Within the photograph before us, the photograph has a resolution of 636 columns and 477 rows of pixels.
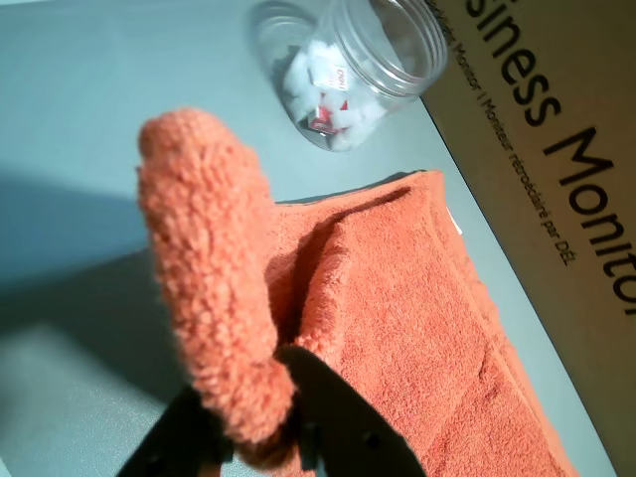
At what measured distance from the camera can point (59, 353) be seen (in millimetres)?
162

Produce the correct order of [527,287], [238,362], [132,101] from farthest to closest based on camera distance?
[527,287] → [132,101] → [238,362]

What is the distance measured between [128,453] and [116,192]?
0.438 feet

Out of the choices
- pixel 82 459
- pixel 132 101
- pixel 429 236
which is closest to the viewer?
pixel 82 459

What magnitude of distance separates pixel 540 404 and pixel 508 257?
13.9cm

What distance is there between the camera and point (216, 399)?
8.2 cm

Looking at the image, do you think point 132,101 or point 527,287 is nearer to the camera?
point 132,101

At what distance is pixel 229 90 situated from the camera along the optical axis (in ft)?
0.795

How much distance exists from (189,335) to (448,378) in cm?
22.9

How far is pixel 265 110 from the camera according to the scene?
0.254m

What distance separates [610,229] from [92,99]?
0.386 m

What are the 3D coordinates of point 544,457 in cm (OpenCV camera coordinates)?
(19.9, 15.4, 26.9)

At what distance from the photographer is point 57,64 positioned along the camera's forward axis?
7.57 inches

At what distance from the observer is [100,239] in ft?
0.594

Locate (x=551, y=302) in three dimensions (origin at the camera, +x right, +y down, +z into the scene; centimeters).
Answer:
(25.5, 4.1, 33.8)

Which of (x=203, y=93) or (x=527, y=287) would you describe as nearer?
(x=203, y=93)

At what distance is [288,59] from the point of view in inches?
10.92

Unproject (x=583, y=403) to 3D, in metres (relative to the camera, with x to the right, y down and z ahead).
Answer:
(0.306, 0.149, 0.355)

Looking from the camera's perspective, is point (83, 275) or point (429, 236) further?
point (429, 236)

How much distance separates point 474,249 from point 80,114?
332 mm

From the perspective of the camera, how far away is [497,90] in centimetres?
29.7

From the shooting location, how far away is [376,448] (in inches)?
2.96

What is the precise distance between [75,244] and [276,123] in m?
0.158
